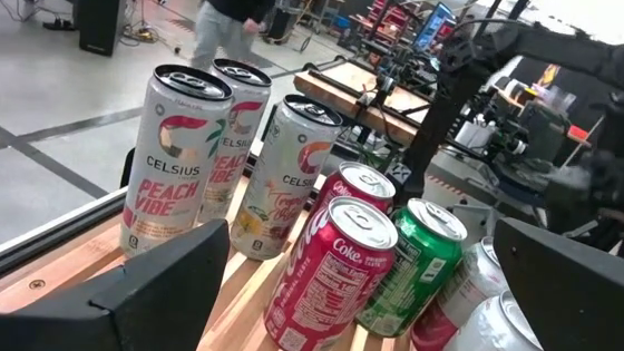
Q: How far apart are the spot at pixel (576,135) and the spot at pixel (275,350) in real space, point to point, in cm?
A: 396.0 cm.
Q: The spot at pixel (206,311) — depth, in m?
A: 0.094 m.
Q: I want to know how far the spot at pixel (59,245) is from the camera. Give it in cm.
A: 47.7 cm.
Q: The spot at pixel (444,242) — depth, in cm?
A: 28.2 cm.
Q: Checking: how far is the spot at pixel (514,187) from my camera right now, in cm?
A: 268.7 cm.
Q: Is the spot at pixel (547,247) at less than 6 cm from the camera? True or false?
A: False.
